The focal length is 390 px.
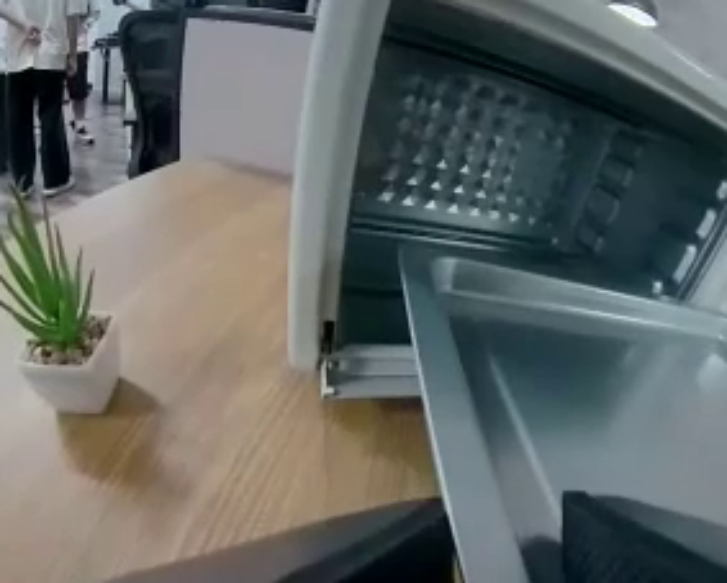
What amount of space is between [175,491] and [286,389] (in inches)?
3.81

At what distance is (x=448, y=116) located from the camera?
407 mm

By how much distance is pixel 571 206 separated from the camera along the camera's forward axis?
1.497 feet

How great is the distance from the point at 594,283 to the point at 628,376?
59mm

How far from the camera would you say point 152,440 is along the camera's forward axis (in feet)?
0.743

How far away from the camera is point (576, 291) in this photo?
17.7cm

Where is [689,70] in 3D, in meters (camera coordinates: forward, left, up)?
(0.152, -0.174, 0.135)

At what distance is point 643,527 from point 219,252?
427 millimetres

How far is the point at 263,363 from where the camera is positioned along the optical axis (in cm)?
29.1

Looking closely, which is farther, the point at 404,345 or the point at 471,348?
the point at 404,345

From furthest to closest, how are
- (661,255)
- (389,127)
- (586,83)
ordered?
(389,127) > (661,255) > (586,83)

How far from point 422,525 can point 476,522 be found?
0.018 m

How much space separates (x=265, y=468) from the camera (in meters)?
0.219

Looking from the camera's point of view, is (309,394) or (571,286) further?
(309,394)

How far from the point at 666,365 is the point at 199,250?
429mm

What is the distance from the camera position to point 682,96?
0.545 ft

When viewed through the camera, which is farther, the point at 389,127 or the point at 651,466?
the point at 389,127

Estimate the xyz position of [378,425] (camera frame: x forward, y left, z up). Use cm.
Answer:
(25.1, -0.7, -8.8)

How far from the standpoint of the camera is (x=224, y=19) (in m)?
0.581

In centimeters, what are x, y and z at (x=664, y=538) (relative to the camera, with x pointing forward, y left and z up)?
(5.2, -5.5, -5.0)

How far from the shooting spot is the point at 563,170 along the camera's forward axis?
44.0 centimetres

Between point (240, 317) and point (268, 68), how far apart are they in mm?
459

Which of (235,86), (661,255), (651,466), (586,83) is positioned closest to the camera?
(651,466)
